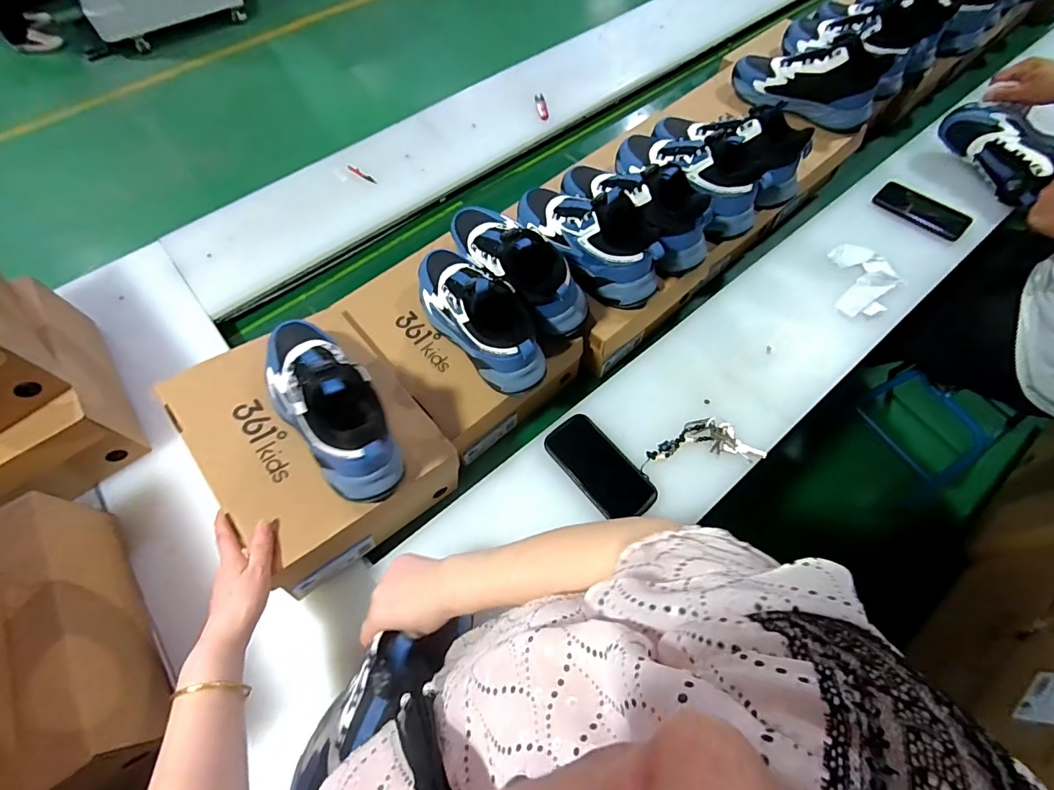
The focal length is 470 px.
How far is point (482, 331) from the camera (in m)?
0.59
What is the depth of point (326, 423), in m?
0.49
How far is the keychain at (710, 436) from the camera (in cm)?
69.0
